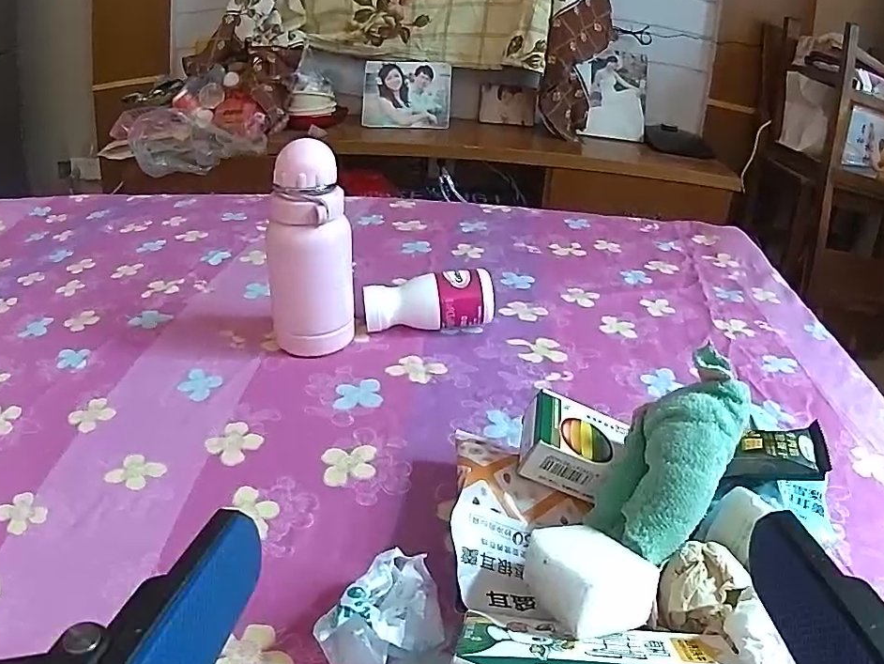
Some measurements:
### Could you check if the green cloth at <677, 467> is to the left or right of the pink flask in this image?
right

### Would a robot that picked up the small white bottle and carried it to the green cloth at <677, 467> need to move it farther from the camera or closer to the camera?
closer

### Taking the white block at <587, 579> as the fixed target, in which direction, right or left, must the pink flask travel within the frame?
right

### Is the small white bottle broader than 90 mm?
No.

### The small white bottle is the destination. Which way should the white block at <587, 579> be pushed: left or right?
left

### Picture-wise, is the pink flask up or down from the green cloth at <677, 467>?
up

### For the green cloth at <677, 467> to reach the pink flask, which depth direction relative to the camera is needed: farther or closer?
farther

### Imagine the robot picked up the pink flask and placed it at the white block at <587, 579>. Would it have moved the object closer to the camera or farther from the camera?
closer

